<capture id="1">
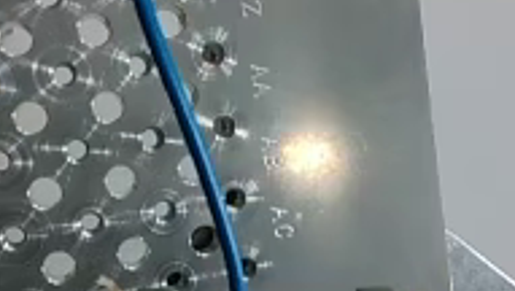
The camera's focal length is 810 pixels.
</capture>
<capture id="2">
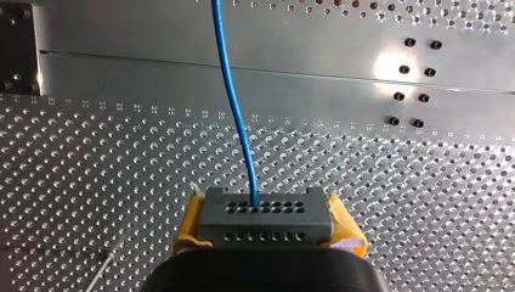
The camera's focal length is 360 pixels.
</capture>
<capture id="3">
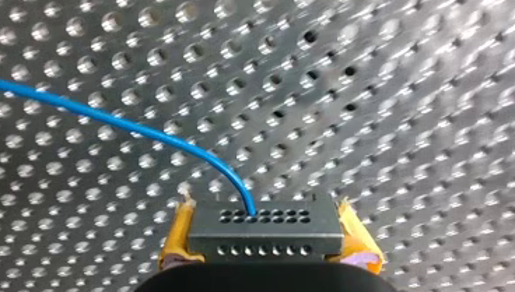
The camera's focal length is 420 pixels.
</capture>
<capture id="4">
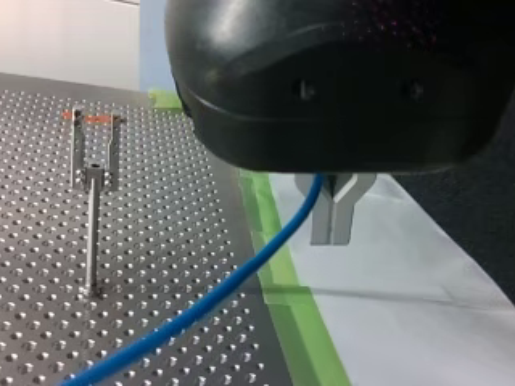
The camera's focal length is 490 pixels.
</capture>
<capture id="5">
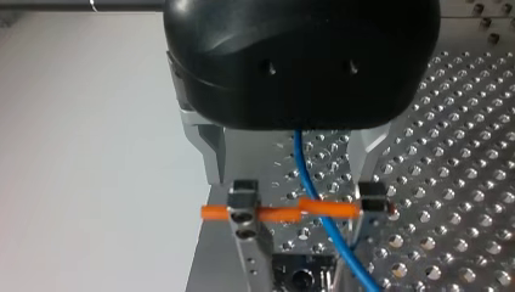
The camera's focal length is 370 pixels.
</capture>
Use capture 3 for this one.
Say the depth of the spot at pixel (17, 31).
22.9 cm
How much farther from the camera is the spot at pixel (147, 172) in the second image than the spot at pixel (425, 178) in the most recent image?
18.4 cm
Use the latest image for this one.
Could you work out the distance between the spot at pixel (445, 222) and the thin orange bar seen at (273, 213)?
21.5 cm
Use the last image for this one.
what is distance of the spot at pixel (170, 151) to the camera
34.8 cm
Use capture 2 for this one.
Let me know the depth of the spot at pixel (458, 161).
45.9 cm
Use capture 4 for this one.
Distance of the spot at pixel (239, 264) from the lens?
49.7 cm
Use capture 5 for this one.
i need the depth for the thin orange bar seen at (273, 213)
7.7 cm
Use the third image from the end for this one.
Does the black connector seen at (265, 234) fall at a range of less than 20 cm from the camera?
yes
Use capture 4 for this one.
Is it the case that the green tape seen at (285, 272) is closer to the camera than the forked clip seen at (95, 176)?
no
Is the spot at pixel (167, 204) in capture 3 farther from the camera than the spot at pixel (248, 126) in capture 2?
no
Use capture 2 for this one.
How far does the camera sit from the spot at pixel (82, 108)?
43.4 cm
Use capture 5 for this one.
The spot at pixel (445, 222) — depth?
25.1 cm
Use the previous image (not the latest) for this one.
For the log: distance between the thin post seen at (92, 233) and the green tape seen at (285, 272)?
19.8 cm
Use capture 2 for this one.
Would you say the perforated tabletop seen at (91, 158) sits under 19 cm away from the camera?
no
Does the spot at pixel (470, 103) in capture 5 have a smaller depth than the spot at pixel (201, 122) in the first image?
no
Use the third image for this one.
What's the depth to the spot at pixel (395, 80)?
22.1 cm
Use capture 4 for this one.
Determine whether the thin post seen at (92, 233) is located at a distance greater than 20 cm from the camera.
yes
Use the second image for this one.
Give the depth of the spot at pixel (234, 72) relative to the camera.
42.3 cm
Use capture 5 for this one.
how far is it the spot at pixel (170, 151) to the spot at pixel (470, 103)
27.2 cm
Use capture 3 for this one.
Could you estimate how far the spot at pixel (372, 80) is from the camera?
22.2 cm
